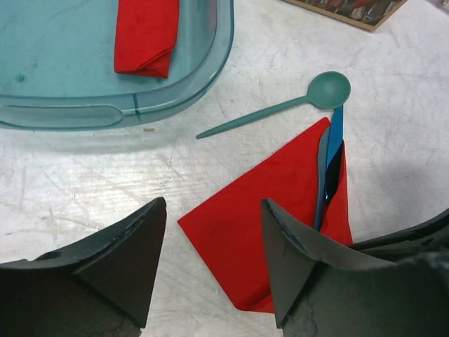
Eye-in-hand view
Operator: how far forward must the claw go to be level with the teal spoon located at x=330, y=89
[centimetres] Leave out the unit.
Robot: 18.2
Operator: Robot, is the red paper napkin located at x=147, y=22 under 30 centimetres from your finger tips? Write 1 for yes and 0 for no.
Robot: 1
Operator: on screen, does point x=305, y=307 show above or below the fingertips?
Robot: below
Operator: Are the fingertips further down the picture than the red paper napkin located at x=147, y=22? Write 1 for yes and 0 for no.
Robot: 1
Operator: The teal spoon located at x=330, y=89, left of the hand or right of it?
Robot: right
